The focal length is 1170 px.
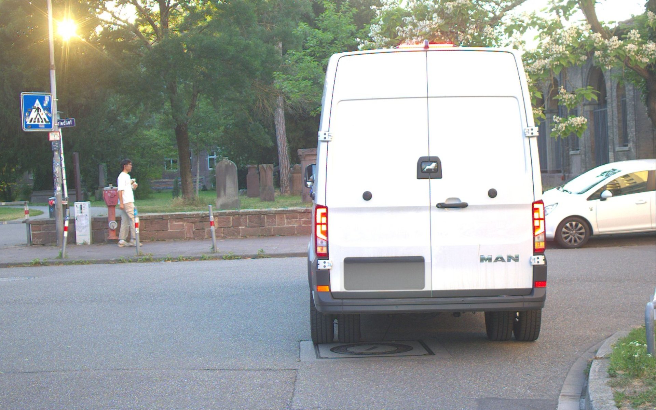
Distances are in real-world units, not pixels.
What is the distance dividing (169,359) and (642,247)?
1358cm

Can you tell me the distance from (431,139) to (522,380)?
2.03m

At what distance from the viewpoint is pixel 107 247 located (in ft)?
82.6

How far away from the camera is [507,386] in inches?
347

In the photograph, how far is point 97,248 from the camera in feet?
82.4

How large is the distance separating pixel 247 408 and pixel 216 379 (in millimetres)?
1081

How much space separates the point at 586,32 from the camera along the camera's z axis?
22.6 metres

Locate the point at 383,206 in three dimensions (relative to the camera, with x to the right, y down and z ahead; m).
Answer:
(0.46, 0.05, 9.43)

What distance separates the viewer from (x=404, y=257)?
9368mm

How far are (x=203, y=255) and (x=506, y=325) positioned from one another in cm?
1327

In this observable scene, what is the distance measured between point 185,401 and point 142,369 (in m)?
1.38

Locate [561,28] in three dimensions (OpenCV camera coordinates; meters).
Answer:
(4.63, -3.35, 22.97)

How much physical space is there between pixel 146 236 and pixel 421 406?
18563 mm

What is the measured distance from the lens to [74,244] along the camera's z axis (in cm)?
2307

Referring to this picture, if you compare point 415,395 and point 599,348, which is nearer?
point 415,395

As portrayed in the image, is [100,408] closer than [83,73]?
Yes

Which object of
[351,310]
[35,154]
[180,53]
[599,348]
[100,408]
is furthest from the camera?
[35,154]

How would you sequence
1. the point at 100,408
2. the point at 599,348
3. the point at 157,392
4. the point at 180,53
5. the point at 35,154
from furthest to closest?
1. the point at 35,154
2. the point at 180,53
3. the point at 599,348
4. the point at 157,392
5. the point at 100,408

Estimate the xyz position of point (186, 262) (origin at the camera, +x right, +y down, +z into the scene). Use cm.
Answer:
(-265, 117, 2235)

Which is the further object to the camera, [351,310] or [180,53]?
[180,53]

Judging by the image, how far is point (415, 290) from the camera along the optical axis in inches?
371

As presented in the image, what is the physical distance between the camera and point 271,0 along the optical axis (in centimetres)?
4335

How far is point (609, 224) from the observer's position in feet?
71.6
